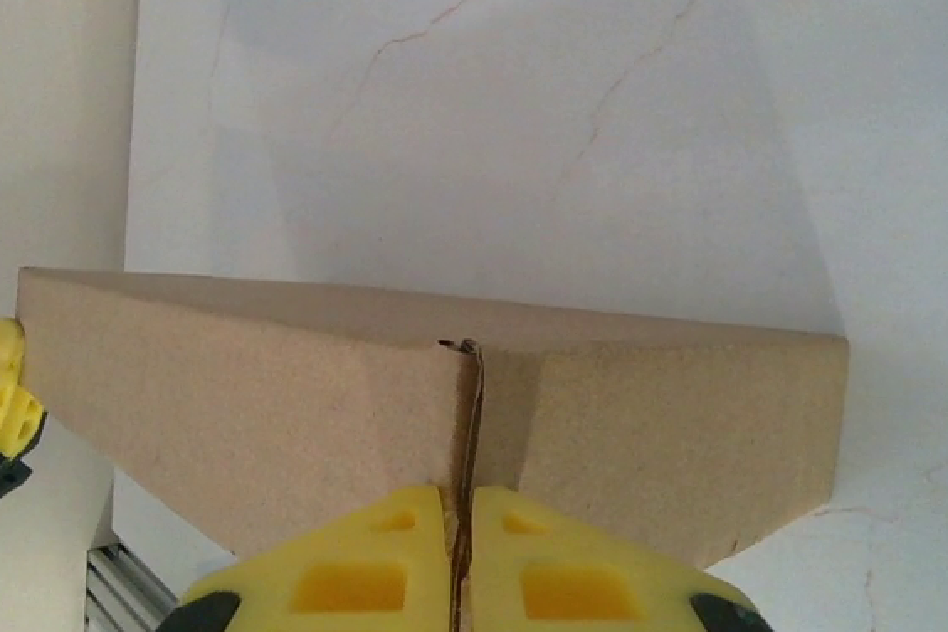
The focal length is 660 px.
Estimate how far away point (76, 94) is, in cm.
69.1
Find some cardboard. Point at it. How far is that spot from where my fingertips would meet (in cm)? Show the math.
Where the fingertips would meet: at (465, 520), depth ≈ 9.4 cm
Cardboard: at (269, 405), depth ≈ 12.5 cm
Ahead = object depth - fingertip depth = 12.5 - 9.4 = 3.1 cm
Right of the fingertips ≈ -3.7 cm
Down from the fingertips ≈ -1.1 cm
Total distance = √(ahead² + right² + down²) = √(3.1² + (-3.7)² + (-1.1)²) = 5.0 cm
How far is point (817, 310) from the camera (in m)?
0.20
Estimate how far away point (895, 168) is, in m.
0.19
